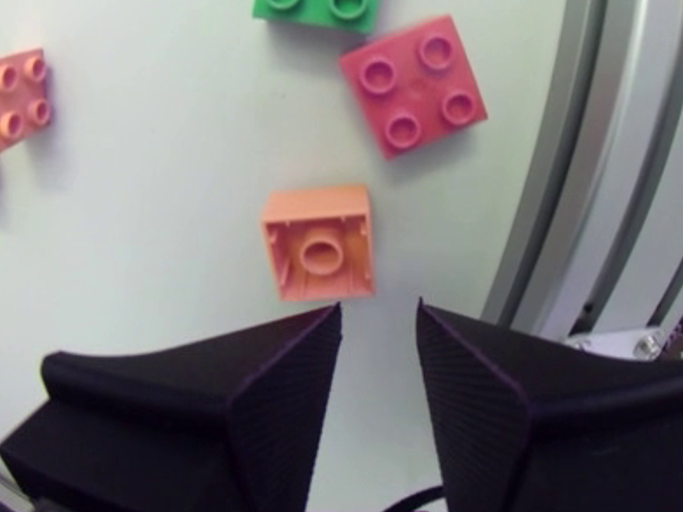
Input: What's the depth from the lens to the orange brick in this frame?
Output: 121mm
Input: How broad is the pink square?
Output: 31mm
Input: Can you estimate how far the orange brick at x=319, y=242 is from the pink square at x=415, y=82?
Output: 56mm
